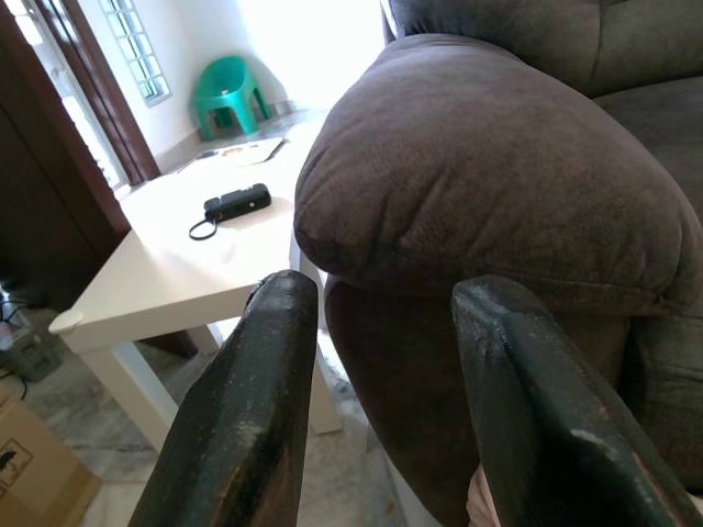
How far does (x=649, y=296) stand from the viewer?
260 mm

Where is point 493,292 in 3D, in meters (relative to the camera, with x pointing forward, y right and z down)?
(0.086, 0.027, 0.006)

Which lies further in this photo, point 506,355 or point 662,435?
point 662,435

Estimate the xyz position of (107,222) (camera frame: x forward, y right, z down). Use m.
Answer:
(0.864, -0.486, -0.072)

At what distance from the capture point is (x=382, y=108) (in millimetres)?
303

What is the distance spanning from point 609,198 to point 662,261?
0.166ft

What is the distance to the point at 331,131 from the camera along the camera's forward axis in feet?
1.05

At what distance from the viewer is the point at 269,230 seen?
2.426 feet

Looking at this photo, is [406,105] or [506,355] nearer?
[506,355]

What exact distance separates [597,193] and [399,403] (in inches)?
9.78

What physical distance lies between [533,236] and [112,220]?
2.795 ft

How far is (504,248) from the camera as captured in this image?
0.25 metres

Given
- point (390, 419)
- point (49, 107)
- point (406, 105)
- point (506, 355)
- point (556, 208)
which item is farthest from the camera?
point (49, 107)

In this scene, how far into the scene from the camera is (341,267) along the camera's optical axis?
28.0 centimetres

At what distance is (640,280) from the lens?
253 mm

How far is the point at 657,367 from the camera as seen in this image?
0.32 meters

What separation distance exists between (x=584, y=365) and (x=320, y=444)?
0.81 metres

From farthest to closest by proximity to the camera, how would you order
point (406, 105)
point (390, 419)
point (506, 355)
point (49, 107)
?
point (49, 107) → point (390, 419) → point (406, 105) → point (506, 355)

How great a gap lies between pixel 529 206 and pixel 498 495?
0.19 meters

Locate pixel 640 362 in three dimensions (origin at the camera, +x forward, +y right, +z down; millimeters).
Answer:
(325, 211, 77)

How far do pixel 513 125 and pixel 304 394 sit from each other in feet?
0.79

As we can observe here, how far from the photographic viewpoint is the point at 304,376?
7.2cm
